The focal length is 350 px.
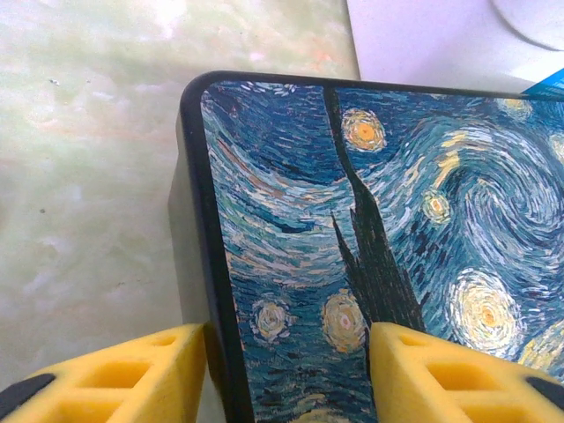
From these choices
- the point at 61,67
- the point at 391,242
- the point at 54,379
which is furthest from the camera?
the point at 61,67

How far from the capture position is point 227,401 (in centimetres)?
8.0

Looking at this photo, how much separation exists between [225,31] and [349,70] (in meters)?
0.09

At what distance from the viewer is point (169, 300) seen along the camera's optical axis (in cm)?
15.7

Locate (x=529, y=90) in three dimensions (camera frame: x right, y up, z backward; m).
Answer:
(0.128, 0.062, -0.177)

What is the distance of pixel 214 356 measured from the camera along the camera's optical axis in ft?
0.28

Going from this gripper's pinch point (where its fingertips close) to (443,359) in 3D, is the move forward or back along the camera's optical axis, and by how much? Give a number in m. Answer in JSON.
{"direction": "back", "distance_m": 0.025}

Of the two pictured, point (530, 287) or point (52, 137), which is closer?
point (530, 287)

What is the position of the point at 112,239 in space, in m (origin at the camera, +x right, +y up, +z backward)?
(-0.077, -0.013, -0.156)

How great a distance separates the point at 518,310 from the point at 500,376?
0.223 ft

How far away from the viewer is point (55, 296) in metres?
0.14

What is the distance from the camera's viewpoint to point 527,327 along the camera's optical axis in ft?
0.38

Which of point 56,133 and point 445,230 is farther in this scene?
point 56,133

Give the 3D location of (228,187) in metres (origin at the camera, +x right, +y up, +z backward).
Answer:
(-0.015, 0.007, -0.095)

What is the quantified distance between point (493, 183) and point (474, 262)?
36mm

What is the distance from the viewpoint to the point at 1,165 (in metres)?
0.15

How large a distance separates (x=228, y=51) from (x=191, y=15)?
0.03m

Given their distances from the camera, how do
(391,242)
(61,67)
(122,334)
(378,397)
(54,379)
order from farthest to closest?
(61,67) → (122,334) → (391,242) → (378,397) → (54,379)

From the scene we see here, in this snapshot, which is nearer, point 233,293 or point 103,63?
point 233,293

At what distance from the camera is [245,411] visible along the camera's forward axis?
0.08m

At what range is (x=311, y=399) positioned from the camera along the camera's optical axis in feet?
0.28

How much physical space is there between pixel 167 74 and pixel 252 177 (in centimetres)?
12.8

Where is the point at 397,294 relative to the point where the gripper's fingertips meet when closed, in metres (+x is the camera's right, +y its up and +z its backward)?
(0.033, 0.005, -0.007)

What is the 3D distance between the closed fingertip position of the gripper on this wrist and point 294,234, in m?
0.02

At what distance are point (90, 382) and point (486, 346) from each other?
0.11m

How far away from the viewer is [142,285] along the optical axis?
15.5 centimetres

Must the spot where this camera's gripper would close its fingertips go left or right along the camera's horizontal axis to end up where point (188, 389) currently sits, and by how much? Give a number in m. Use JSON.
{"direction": "left", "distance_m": 0.023}
